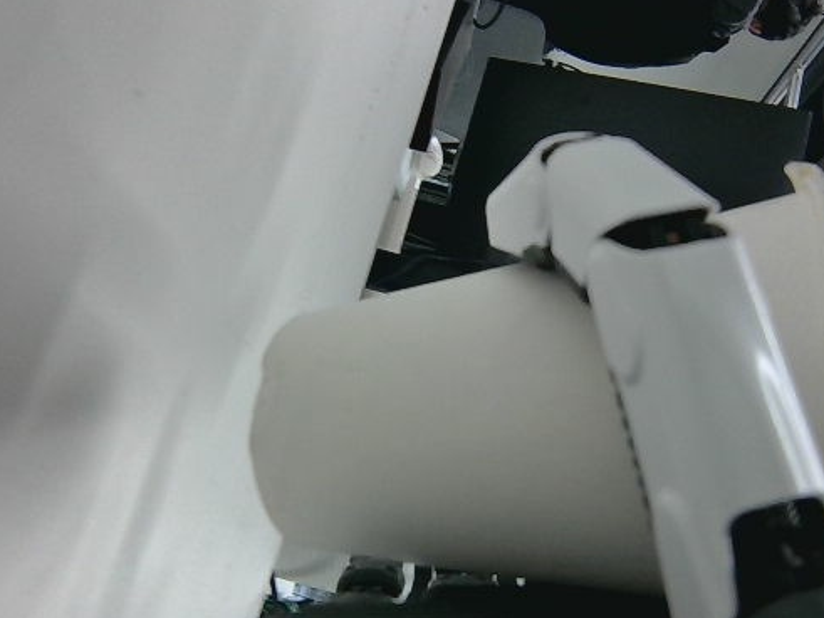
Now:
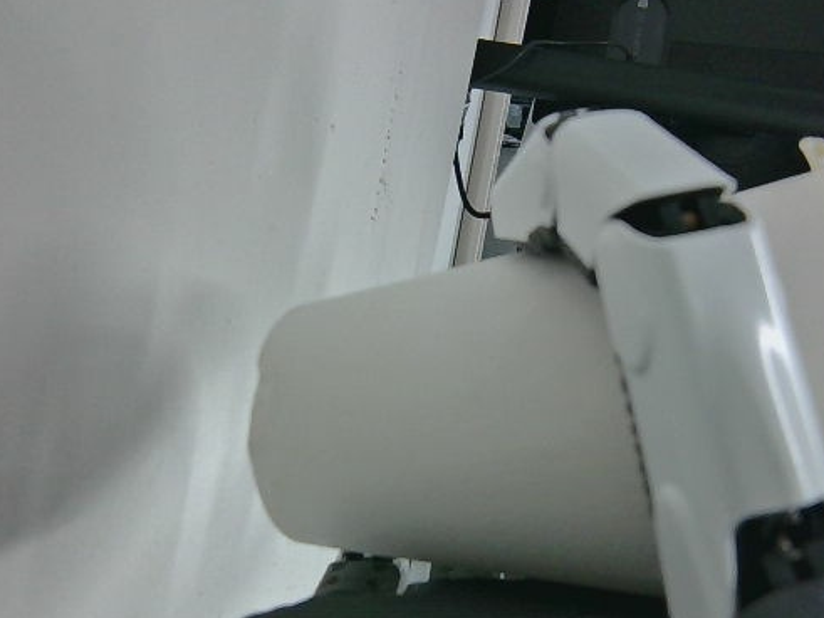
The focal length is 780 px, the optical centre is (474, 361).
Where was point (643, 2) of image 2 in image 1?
hidden
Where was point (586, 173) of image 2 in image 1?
moved
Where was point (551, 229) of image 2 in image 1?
on the gripper
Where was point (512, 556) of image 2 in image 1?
moved
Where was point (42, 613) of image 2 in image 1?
out of view
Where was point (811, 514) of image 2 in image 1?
on the gripper
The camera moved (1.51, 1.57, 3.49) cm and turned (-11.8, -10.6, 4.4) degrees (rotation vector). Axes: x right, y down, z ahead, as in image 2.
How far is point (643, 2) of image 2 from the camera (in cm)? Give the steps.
In image 1: hidden, so can't triangulate
Depth by eye: about 63.1 cm
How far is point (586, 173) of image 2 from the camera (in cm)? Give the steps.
In image 1: it moved, so can't triangulate
Depth by eye: about 9.6 cm
